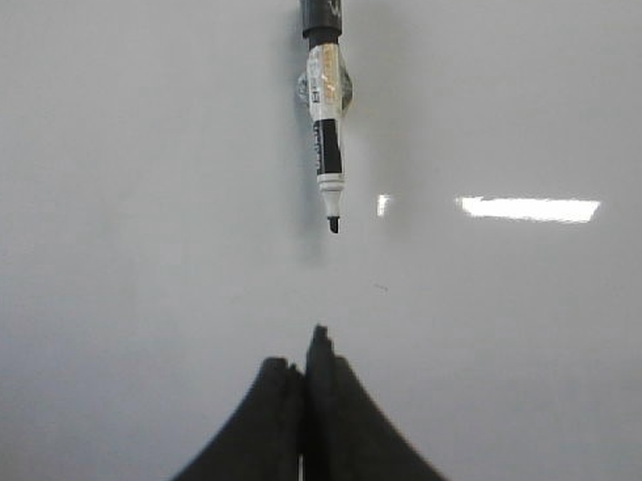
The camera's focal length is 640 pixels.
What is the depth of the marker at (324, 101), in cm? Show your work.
Real span ≈ 1.7 cm
Edges: (309, 103), (342, 100)
Span in the image = √((342 - 309)² + (103 - 100)²) = 33 px
Distance = focal length · real span / span in the image = 640 · 1.7 / 33 = 33.0 cm
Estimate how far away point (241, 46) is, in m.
0.357
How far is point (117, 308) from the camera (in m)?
0.357
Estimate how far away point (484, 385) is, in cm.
34.8
